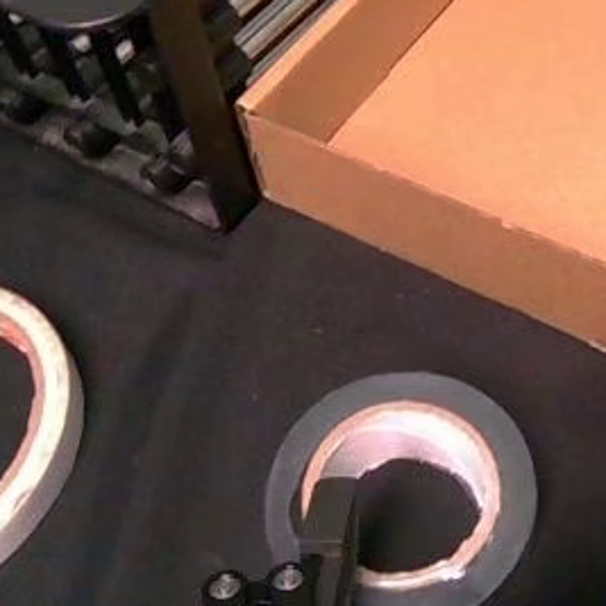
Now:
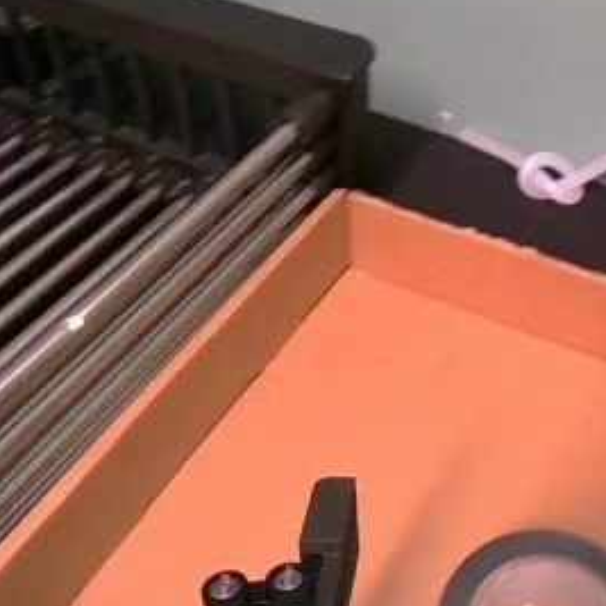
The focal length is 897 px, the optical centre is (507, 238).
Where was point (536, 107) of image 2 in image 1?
out of view
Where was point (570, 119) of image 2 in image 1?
out of view
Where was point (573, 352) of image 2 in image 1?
out of view
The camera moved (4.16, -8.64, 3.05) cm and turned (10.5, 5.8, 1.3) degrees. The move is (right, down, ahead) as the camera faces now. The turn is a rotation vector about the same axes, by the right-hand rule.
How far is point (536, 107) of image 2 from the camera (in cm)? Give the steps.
In image 1: out of view, so can't triangulate
Estimated depth ≈ 42.8 cm
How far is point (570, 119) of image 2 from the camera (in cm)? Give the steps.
In image 1: out of view, so can't triangulate
Estimated depth ≈ 42.5 cm
